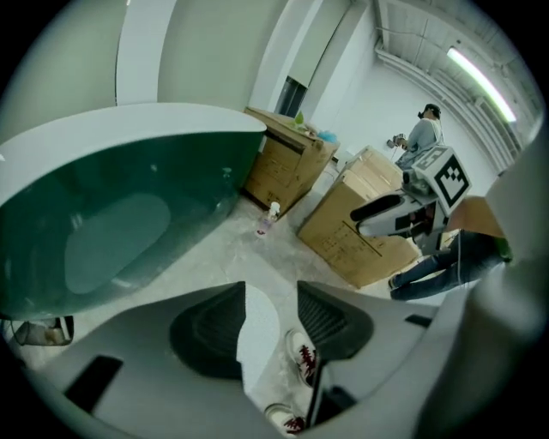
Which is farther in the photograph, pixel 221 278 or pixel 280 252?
pixel 280 252

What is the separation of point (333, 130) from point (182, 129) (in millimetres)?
2730

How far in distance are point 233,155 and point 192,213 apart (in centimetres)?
20.9

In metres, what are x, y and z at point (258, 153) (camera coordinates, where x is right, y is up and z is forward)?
(-0.081, 0.348, 0.626)

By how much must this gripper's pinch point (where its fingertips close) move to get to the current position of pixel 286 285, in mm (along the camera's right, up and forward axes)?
(49, -265, 472)

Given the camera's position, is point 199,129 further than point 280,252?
No

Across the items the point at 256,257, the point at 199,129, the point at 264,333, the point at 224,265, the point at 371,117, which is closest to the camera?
the point at 199,129

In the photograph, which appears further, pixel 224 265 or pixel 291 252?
pixel 291 252

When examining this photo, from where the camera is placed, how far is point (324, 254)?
72.2 centimetres

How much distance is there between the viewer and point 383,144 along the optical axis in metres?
1.796

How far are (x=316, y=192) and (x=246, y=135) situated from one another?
3.551ft

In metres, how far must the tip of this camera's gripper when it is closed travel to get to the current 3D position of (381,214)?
0.156

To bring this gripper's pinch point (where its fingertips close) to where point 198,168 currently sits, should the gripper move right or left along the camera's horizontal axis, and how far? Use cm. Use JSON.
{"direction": "left", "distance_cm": 17.8}

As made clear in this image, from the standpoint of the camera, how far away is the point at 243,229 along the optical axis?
0.704 meters

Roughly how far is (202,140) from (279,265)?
0.603m

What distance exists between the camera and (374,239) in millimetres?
505

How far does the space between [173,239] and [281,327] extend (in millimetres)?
537

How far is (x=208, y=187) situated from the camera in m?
0.340

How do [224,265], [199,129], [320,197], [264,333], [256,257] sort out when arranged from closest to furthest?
[199,129] < [264,333] < [224,265] < [256,257] < [320,197]

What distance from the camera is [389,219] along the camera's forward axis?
0.456ft

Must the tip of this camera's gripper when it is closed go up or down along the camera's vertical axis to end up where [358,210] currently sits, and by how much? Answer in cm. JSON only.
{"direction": "up", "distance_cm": 7.2}

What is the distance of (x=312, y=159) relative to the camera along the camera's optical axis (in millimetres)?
506

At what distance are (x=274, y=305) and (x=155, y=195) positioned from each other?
1.886 ft

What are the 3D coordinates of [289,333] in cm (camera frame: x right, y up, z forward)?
(6.4, -47.4, 43.7)

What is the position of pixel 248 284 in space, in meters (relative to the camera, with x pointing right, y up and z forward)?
(-0.114, -0.284, 0.531)

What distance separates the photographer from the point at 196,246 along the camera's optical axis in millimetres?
550

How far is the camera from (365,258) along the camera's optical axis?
0.570 metres
